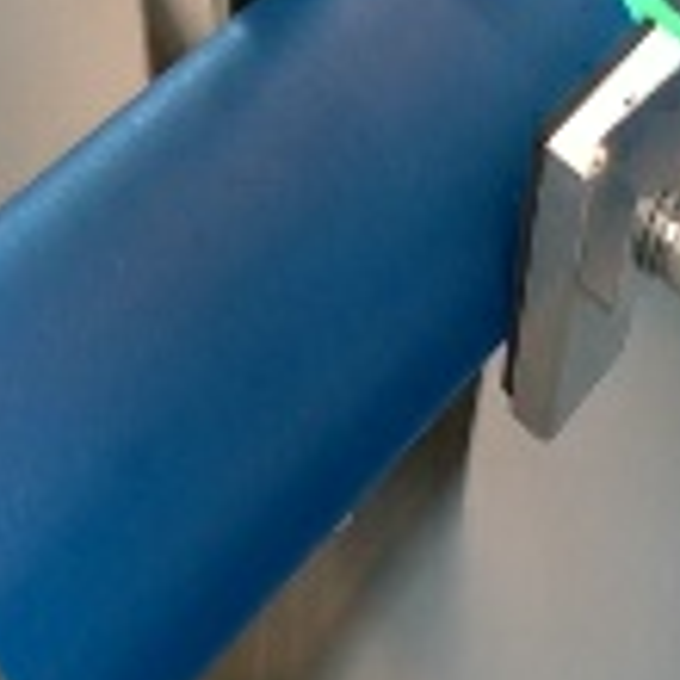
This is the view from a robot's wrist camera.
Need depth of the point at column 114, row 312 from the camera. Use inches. ~5 in
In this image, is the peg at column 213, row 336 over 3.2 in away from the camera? Yes
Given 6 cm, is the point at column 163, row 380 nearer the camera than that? No
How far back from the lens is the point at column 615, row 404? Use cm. ~29 cm
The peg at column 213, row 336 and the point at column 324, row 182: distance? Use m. ~0.02 m
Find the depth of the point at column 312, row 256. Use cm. ~12 cm
